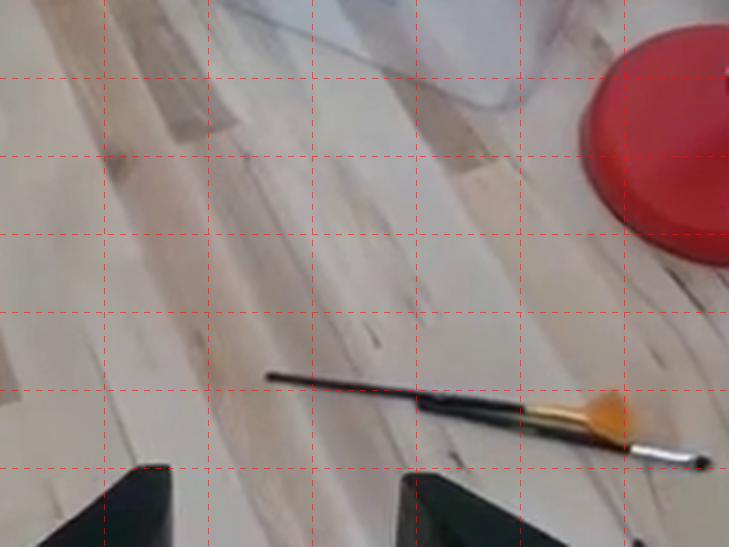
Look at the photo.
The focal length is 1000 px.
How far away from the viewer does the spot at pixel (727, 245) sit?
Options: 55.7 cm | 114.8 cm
55.7 cm
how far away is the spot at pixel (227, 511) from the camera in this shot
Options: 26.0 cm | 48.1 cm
48.1 cm
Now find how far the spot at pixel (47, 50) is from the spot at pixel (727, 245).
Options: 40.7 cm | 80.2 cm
40.7 cm
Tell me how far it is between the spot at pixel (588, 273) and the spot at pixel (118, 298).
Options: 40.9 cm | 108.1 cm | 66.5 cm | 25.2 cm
25.2 cm
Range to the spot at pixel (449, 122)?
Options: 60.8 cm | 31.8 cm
60.8 cm
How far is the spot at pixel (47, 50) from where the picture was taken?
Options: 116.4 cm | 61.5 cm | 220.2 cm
61.5 cm
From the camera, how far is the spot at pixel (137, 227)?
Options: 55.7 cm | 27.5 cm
55.7 cm
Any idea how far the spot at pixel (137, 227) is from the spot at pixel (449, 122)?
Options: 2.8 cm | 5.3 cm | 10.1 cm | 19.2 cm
19.2 cm
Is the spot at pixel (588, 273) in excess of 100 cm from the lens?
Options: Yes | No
No
